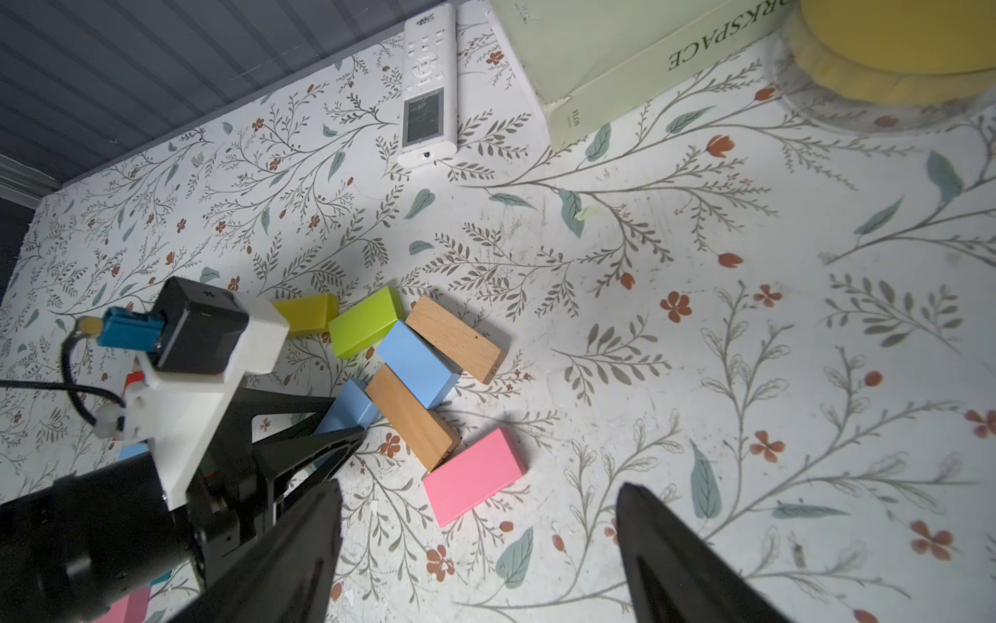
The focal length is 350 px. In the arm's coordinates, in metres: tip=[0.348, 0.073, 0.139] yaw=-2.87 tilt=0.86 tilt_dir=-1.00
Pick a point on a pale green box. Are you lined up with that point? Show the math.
Pale green box: pixel (608, 43)
Where the gripper would land if it went straight down: (556, 470)
Gap right in the picture ~ 0.058 m
Gap up in the picture ~ 0.245 m
Picture right, in the arm's axes = (cos(yaw), sin(yaw)) = (cos(-2.87), sin(-2.87)) = (-0.963, -0.268)
Picture up, in the arm's axes = (-sin(yaw), cos(yaw)) = (0.268, -0.963)
Move = gap right * picture right + gap up * picture up = 0.058 * (-0.963, -0.268) + 0.245 * (0.268, -0.963) = (0.010, -0.251) m
Goal = tip + move = (0.348, 0.073) + (0.010, -0.251) = (0.358, -0.178) m
Distance to move = sqrt(0.010**2 + (-0.251)**2) = 0.251 m
Lined up (within 0.02 m)? 0.251 >= 0.02, so no
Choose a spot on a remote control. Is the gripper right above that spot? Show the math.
Remote control: pixel (428, 86)
Where the gripper would land if it went straight down: (556, 470)
Gap right in the picture ~ -0.090 m
Gap up in the picture ~ 0.292 m
Picture right, in the arm's axes = (cos(yaw), sin(yaw)) = (cos(-2.87), sin(-2.87)) = (-0.963, -0.268)
Picture up, in the arm's axes = (-sin(yaw), cos(yaw)) = (0.268, -0.963)
Move = gap right * picture right + gap up * picture up = -0.090 * (-0.963, -0.268) + 0.292 * (0.268, -0.963) = (0.165, -0.257) m
Goal = tip + move = (0.348, 0.073) + (0.165, -0.257) = (0.513, -0.184) m
Distance to move = sqrt(0.165**2 + (-0.257)**2) = 0.305 m
Lined up (within 0.02 m)? 0.305 >= 0.02, so no
